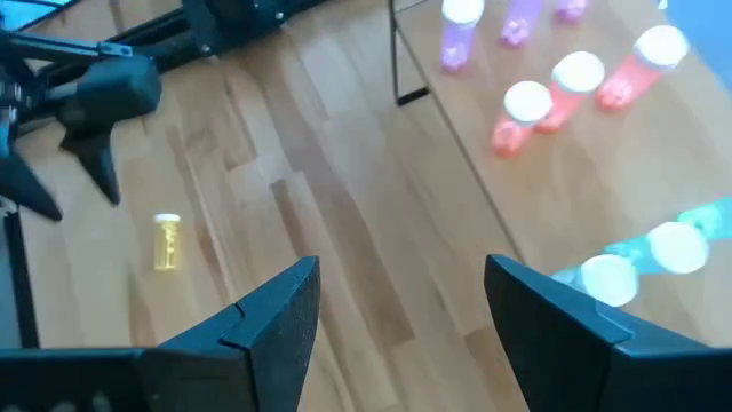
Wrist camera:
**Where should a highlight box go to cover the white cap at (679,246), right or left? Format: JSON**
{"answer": "right"}

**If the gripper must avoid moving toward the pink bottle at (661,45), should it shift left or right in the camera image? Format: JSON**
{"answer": "left"}

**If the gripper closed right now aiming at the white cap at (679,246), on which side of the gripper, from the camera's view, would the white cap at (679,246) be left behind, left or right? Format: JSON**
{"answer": "right"}

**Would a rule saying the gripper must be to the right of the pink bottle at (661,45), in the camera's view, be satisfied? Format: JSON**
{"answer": "no"}

